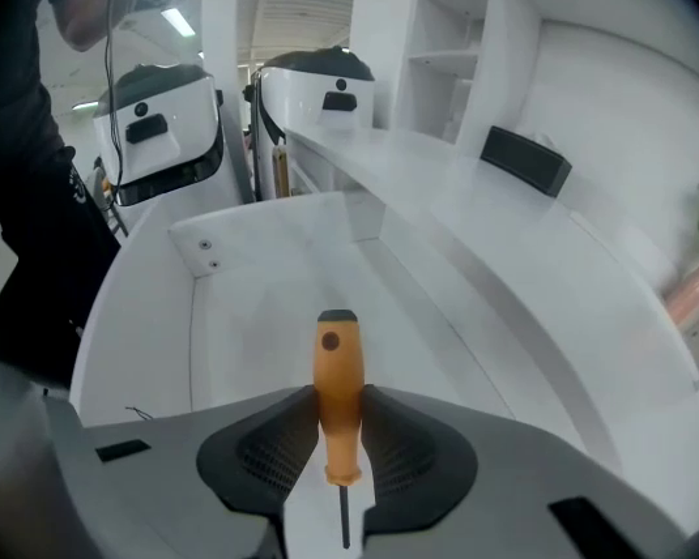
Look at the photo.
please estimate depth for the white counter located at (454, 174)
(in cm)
Close to 23.4 centimeters.

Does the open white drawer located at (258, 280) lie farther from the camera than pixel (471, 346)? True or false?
true

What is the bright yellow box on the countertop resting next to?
The box on the countertop is black, not yellow, and it rests near the white wall.

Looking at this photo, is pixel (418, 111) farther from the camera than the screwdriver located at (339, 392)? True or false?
true

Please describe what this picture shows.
A gripper holds an orange-handled screwdriver above an open white drawer beneath a counter, with a person in dark clothing standing to the left.

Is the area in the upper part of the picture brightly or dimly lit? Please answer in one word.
Brightly

